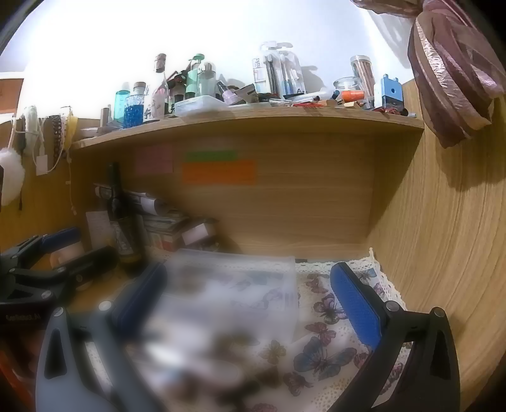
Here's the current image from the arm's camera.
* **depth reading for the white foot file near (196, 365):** 0.187 m
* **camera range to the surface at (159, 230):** 0.455 m
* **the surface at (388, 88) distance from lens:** 0.242 m
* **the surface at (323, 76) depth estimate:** 0.406 m
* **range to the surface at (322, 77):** 0.408 m
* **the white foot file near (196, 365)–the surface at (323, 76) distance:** 0.656 m
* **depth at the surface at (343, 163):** 0.445 m
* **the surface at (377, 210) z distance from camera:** 0.415 m
